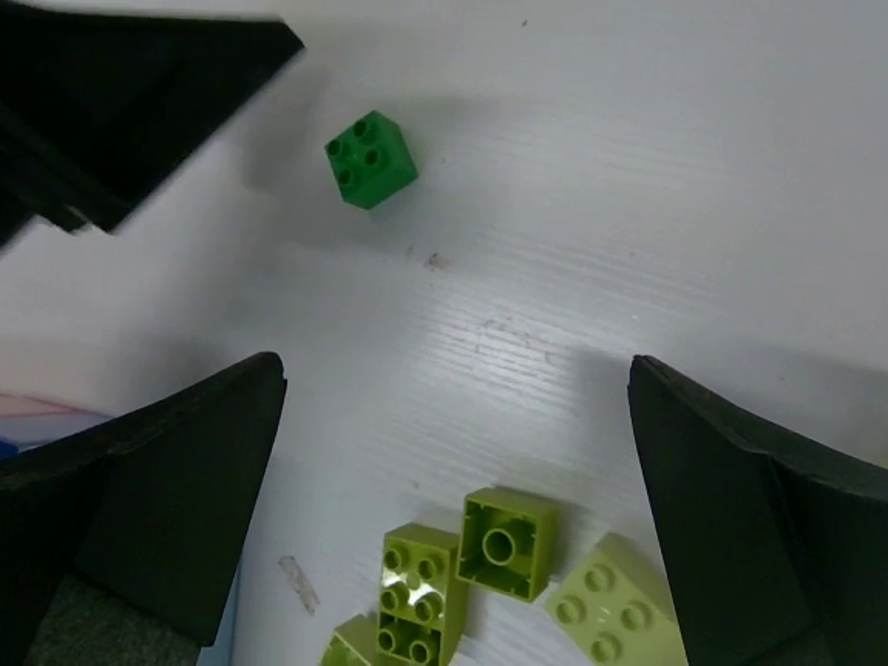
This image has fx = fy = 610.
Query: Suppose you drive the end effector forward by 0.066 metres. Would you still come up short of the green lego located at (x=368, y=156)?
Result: Yes.
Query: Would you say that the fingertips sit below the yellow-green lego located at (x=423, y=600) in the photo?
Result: No.
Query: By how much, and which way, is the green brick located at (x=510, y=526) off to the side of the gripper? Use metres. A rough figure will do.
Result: Roughly 0.02 metres right for the green brick located at (x=510, y=526).
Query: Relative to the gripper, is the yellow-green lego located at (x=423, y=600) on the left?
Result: Yes.
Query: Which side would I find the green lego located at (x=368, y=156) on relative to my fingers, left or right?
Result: Left, that's it.
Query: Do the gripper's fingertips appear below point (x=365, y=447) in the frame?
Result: No.
